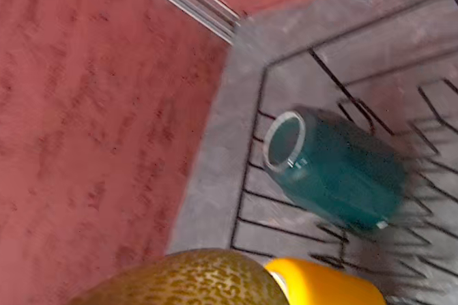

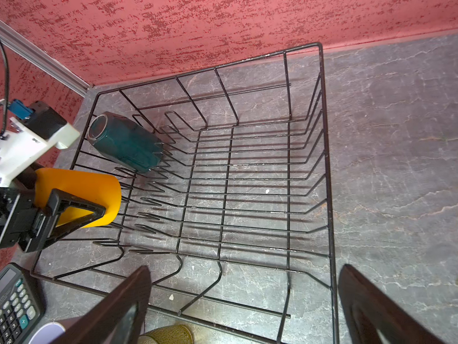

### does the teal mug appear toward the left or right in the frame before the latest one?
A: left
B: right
B

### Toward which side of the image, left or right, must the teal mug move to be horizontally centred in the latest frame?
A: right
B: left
A

